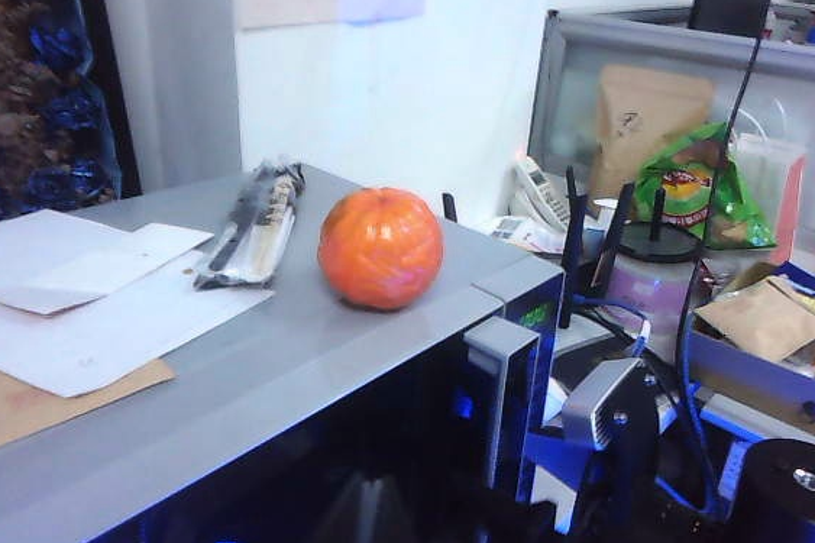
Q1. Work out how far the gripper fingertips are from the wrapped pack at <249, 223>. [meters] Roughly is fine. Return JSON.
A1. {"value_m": 0.42}

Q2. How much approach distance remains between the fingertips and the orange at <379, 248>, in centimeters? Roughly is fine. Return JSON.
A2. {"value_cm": 25}

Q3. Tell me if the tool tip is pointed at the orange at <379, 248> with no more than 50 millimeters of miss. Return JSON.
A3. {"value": false}

